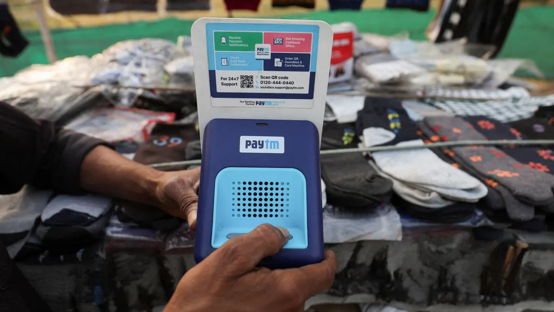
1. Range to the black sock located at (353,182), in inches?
23in
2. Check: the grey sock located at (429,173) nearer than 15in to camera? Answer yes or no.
no
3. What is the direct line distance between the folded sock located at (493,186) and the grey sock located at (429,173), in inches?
4in
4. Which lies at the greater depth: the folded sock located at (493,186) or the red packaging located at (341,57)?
the red packaging
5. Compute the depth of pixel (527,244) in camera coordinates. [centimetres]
61cm
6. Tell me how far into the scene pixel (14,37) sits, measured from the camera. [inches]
47in
